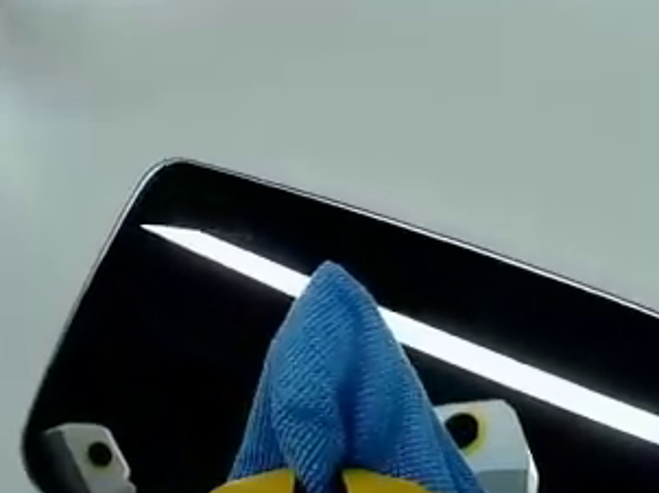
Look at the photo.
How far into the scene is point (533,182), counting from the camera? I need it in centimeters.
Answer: 14.9
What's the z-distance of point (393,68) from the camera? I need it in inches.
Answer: 7.3
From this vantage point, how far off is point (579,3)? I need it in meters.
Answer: 0.177
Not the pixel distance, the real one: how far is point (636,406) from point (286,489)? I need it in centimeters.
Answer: 10.1
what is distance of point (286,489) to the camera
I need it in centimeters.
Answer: 8.7
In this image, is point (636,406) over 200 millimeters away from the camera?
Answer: no
